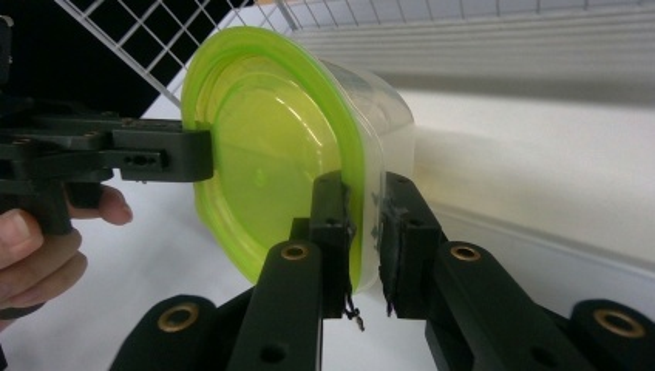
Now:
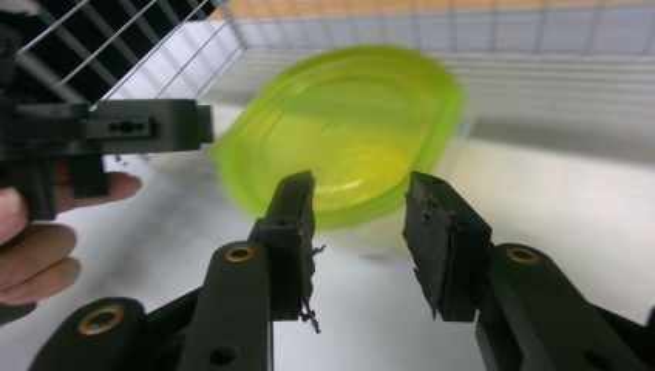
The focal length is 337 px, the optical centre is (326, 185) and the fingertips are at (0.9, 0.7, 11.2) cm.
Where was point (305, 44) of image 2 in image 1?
[349, 20]
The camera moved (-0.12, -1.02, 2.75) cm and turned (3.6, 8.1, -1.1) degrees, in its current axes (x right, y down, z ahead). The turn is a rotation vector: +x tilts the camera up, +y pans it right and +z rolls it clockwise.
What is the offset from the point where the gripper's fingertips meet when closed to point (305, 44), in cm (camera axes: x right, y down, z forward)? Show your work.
Match in image 1: (349, 20)
Lens distortion: small
Without the rotation = (349, 20) rotated by (-3.6, -8.1, 1.1) degrees = (304, 46)
Disparity in y = 46 - 44 = 2 px, too small to triangulate
Depth by eye ≈ 31.1 cm
Right of the camera = (x - centre x) * depth / focal length = (305 - 326) * 31.1 / 337 = -1.9 cm
Down from the camera = (y - centre y) * depth / focal length = (44 - 185) * 31.1 / 337 = -13.0 cm
Offset = (right, down, depth) - fingertips = (-1.9, -13.0, 31.1) - (0.9, 0.7, 11.2) = (-2.8, -13.7, 19.9) cm
Is that point where the fingertips would close? no
